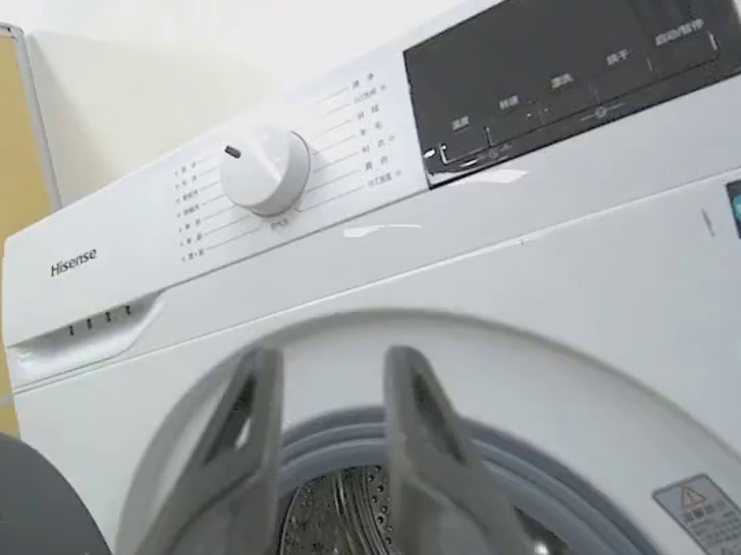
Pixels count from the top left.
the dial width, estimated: 5 cm
